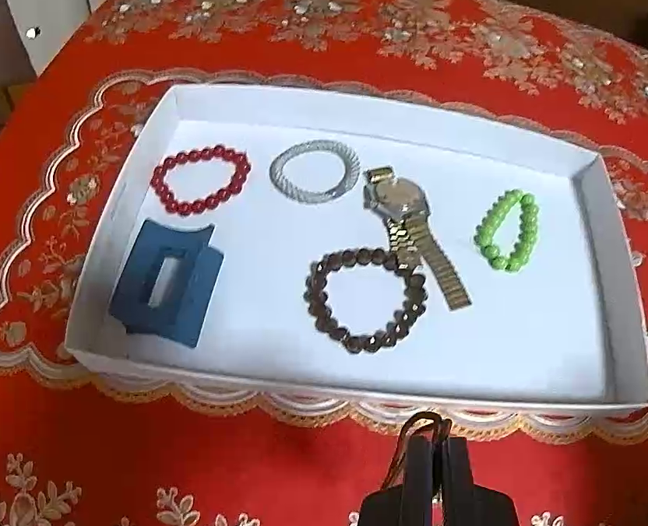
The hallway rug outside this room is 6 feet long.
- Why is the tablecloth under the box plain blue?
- The tablecloth is actually red with an embroidered floral pattern.
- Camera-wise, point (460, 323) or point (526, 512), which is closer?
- point (526, 512)
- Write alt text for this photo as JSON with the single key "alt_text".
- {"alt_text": "A shallow open box holding beaded bracelets, a wristwatch and a hair clip, set on a decorated tablecloth"}
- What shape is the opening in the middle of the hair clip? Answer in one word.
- Rectangular
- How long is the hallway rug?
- 6 feet long
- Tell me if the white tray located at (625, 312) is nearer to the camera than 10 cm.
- nope
